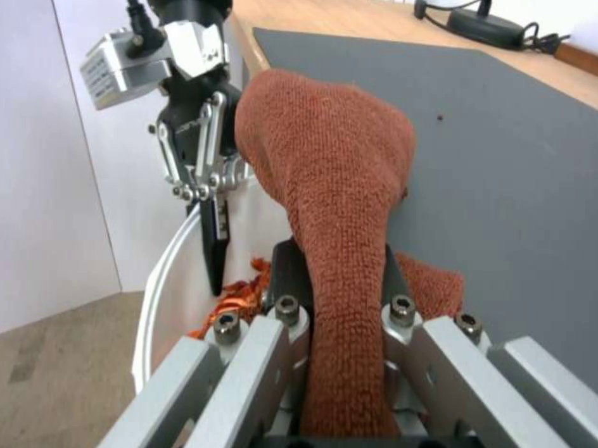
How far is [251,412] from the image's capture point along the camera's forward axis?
64 mm

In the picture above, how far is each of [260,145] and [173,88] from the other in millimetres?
137

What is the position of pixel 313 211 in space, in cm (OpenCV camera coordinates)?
(0.5, -0.3, 10.9)

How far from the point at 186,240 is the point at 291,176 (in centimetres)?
13.5

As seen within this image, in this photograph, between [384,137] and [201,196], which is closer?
[384,137]

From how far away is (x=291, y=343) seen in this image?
8.6 cm

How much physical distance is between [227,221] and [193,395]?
184mm

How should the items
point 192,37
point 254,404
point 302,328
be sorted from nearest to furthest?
point 254,404 → point 302,328 → point 192,37

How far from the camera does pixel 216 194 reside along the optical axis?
0.243m

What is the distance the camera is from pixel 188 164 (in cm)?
24.5

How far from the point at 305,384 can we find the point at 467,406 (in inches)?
1.73

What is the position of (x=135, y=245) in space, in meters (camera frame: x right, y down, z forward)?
(-0.540, 0.052, 1.008)

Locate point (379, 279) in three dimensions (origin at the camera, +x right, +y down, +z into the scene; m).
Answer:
(0.025, 0.013, 0.098)

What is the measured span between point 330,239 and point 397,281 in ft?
0.083

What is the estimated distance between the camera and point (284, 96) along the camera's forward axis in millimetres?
135

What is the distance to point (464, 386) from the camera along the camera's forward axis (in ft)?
0.212

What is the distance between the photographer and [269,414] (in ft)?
0.245

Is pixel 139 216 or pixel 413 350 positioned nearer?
pixel 413 350

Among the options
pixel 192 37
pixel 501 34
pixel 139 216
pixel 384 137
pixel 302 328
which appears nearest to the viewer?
pixel 302 328

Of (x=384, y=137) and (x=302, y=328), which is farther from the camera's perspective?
(x=384, y=137)

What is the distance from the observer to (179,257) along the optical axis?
21.5cm

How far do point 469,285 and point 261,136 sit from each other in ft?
0.403

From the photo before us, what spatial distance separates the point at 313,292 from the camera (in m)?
0.101
